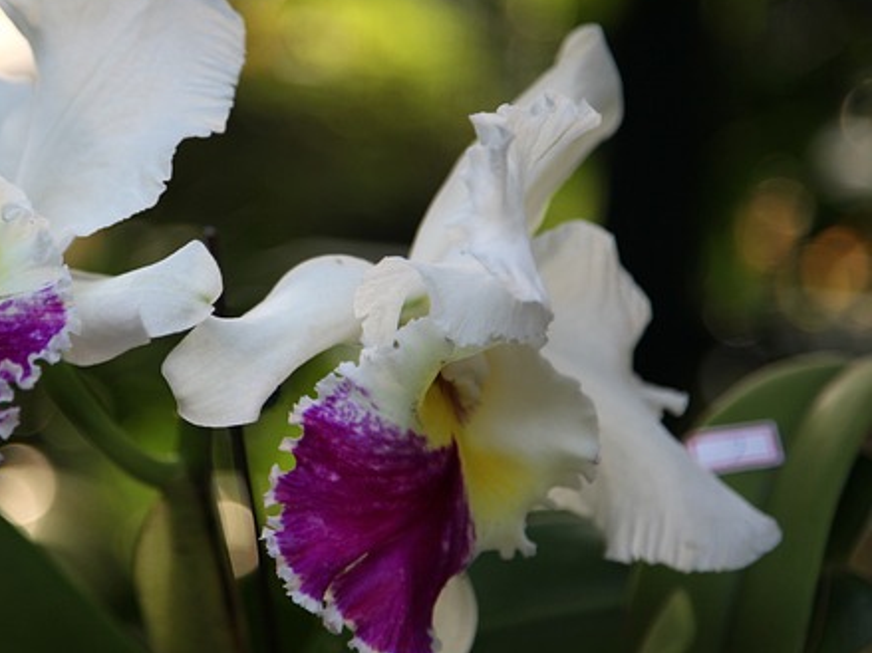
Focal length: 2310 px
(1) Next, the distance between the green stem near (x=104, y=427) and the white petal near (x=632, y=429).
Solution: around 13.2 centimeters
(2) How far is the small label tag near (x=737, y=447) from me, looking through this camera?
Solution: around 62.5 centimeters
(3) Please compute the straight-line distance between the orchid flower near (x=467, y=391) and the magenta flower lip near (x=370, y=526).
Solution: around 4.8 centimeters
